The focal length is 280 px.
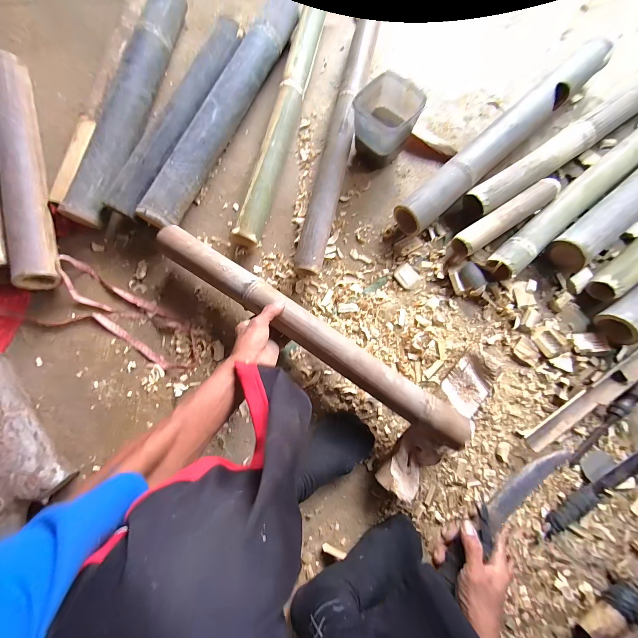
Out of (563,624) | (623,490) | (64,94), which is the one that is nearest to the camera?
(563,624)

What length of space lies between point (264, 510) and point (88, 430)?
58.0 centimetres

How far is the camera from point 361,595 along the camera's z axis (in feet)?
1.481

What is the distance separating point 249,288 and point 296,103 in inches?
16.98

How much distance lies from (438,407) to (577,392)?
0.961 feet

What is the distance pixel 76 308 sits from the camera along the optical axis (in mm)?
590

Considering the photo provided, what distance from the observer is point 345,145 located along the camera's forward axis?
0.605 meters

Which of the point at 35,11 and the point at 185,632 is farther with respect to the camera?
the point at 35,11

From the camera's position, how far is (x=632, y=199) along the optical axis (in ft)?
1.797

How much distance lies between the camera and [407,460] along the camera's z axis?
507 millimetres

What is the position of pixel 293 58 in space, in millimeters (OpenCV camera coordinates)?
(-55, -567, 620)

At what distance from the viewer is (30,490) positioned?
469 mm

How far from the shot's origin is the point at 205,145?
22.73 inches

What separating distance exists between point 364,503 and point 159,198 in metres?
0.697

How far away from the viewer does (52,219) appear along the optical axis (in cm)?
57.8

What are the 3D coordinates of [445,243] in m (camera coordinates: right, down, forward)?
(0.271, -0.162, 0.610)

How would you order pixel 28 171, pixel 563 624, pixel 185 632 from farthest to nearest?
pixel 28 171 → pixel 563 624 → pixel 185 632

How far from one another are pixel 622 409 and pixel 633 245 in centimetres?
33.5

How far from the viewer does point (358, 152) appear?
2.082ft

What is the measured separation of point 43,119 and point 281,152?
542 mm

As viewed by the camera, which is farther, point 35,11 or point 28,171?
point 35,11

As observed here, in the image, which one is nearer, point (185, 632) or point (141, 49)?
point (185, 632)

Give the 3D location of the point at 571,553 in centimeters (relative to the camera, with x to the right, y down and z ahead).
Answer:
(42.9, 39.9, 48.4)
